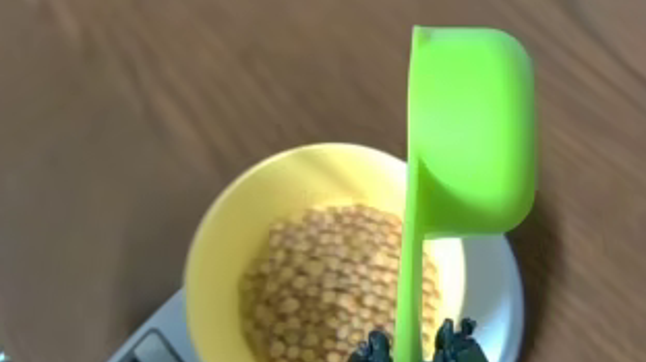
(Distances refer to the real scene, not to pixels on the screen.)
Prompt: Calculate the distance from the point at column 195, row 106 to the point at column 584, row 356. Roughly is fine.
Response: About 27 cm, straight-line.

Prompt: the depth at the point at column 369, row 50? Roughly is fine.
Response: It's roughly 42 cm from the lens.

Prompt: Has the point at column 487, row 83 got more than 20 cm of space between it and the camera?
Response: No.

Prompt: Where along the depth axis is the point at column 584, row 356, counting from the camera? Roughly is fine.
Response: Estimated at 32 cm.

